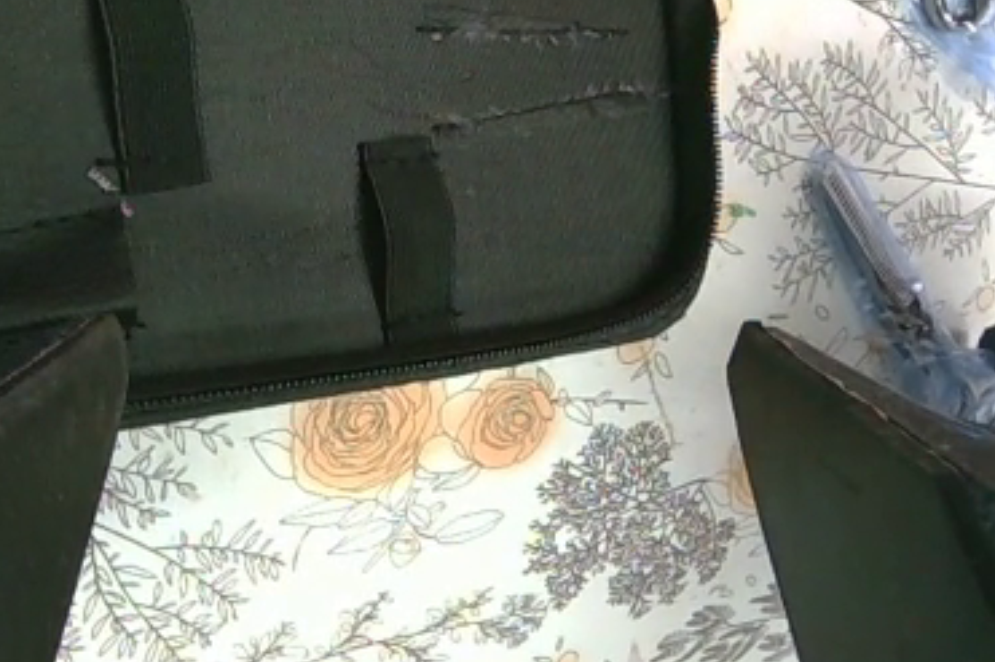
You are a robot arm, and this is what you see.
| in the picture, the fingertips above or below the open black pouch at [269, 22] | below |
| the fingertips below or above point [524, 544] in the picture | above |
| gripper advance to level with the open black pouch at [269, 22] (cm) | 7.5 |
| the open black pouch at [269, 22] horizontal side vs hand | left |
